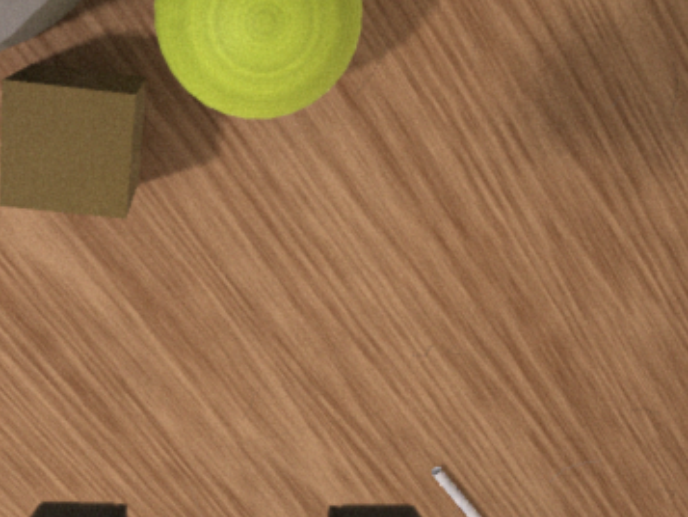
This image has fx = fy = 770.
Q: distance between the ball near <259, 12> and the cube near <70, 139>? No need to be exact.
Around 5cm.

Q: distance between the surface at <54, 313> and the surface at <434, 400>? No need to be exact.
Around 11cm.

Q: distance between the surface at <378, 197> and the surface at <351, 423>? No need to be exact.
Around 7cm.

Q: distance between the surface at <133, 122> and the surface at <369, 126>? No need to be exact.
Around 6cm.

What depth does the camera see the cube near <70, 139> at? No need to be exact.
Around 15cm.

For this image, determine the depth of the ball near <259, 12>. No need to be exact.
Around 14cm.

